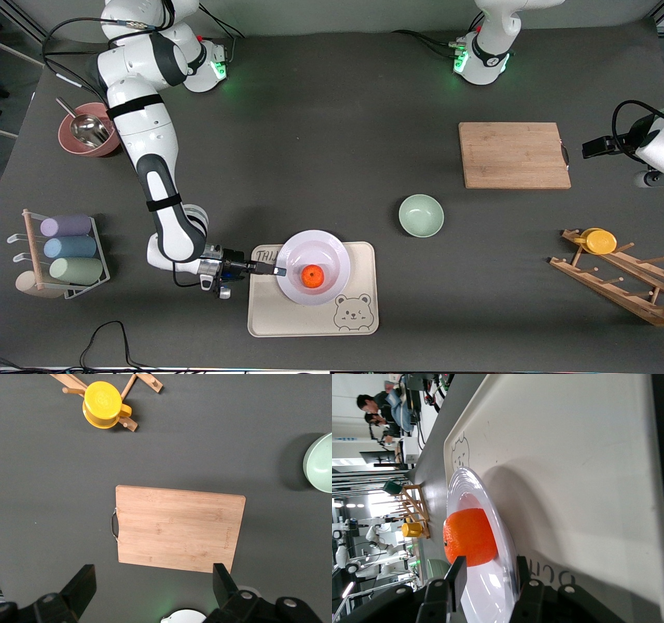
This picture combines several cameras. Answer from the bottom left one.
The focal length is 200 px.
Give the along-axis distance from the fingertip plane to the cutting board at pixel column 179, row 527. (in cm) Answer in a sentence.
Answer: The axial distance from the jaws to the cutting board at pixel column 179, row 527 is 37.4 cm.
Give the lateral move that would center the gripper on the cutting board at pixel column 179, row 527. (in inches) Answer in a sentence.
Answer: In the left-right direction, the cutting board at pixel column 179, row 527 is displaced from the claw by 1.6 in right.
